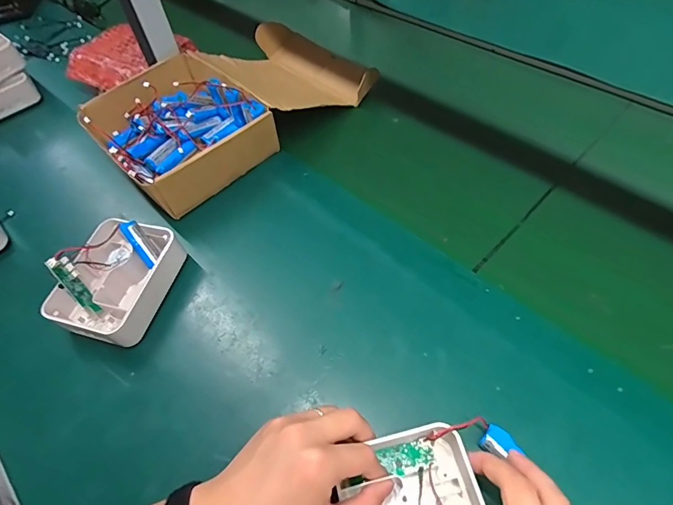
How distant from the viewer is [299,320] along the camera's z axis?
1.412 ft

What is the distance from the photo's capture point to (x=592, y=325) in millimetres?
408

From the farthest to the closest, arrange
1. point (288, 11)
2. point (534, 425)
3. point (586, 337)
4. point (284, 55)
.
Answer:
1. point (288, 11)
2. point (284, 55)
3. point (586, 337)
4. point (534, 425)

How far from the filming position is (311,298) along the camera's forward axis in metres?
0.440

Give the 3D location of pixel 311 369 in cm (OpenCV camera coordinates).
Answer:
(-2.4, 11.2, 40.0)

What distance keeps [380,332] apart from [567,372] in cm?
16.8

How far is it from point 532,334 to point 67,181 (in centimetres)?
64.9

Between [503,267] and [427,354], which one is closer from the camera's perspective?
[427,354]

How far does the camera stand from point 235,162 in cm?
52.8

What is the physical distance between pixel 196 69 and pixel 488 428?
582mm

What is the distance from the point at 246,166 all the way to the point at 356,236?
178 mm

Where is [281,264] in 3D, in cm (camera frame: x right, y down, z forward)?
(-6.2, 1.4, 46.8)

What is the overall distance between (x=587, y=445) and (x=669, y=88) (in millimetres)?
532

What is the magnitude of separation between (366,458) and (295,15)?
3.511 ft

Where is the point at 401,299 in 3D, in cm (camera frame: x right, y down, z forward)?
(6.8, 4.8, 43.1)

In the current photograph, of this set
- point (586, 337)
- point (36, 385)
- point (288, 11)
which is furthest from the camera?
point (288, 11)

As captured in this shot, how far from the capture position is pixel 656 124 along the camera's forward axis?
21.95 inches

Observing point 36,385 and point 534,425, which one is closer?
point 534,425

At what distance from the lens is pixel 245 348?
419mm

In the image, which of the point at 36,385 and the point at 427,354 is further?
the point at 36,385

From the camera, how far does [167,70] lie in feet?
1.983

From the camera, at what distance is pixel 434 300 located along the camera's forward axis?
1.396 ft

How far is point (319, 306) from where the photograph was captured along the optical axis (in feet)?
1.429
